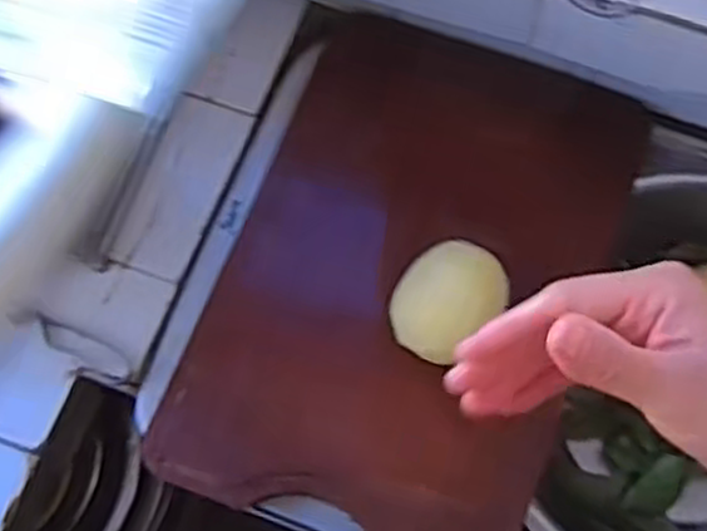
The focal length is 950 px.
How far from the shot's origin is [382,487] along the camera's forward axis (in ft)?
2.11

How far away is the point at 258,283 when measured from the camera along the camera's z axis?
27.47 inches

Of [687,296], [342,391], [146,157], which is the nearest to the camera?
[687,296]

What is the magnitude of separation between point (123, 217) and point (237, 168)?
3.76 inches

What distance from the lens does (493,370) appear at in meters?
0.37

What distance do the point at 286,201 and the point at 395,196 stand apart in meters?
0.08

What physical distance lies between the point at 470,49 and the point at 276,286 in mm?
236

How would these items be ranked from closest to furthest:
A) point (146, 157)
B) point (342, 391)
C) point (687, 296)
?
1. point (687, 296)
2. point (342, 391)
3. point (146, 157)

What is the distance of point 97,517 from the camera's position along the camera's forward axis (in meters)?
0.78

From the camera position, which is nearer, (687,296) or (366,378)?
(687,296)

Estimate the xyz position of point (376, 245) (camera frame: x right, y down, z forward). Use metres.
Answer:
(0.017, -0.015, 0.707)

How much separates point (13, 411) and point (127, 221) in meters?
0.16

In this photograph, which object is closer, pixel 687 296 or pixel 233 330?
pixel 687 296

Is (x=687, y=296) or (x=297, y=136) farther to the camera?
(x=297, y=136)

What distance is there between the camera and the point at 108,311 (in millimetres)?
713

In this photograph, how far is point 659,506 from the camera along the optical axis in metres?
0.69

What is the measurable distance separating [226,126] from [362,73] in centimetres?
11.7

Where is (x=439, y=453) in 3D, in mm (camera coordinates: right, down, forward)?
(59, 129, 646)

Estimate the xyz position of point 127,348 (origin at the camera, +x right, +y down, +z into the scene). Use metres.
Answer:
(-0.166, 0.061, 0.706)

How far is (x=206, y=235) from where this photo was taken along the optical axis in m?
0.74

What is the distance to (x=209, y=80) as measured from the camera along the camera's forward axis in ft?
2.49

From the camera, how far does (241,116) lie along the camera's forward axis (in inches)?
29.99

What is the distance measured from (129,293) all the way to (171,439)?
12.2cm
